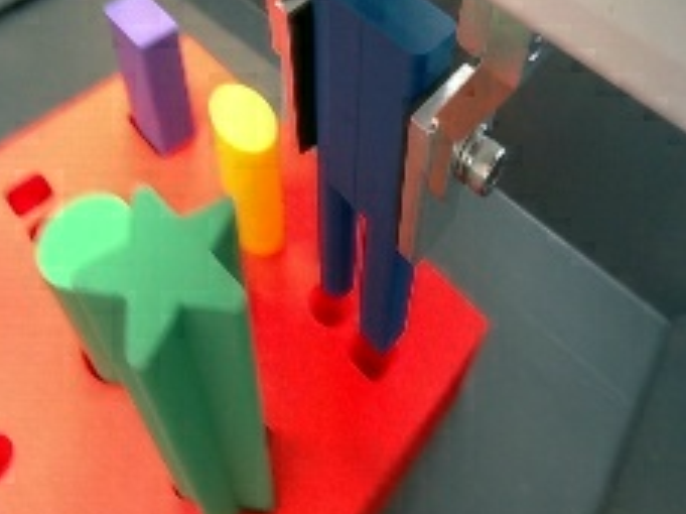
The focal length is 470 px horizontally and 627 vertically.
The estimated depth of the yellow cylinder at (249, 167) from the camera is 19.0cm.
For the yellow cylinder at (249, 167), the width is 2.4cm.
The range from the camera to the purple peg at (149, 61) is 21.6cm.
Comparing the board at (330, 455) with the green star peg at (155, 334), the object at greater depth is the board.
